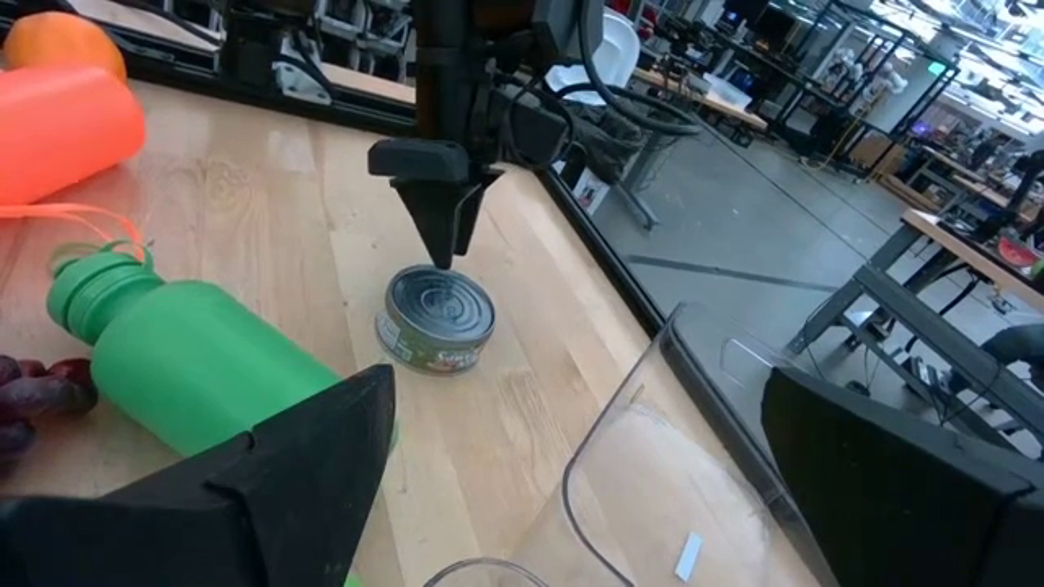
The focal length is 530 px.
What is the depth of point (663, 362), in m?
0.520
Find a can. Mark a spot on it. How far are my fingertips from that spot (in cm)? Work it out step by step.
Where the fingertips would meet: at (577, 385), depth ≈ 10.9 cm
Can: at (436, 320), depth ≈ 37.3 cm
Ahead = object depth - fingertip depth = 37.3 - 10.9 = 26.4 cm
Right of the fingertips ≈ -7.4 cm
Down from the fingertips ≈ -0.1 cm
Distance = sqrt(ahead^2 + right^2 + down^2) = sqrt(26.4^2 + (-7.4)^2 + (-0.1)^2) = 27.4 cm
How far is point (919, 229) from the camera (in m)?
2.170
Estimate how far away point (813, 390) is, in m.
0.088
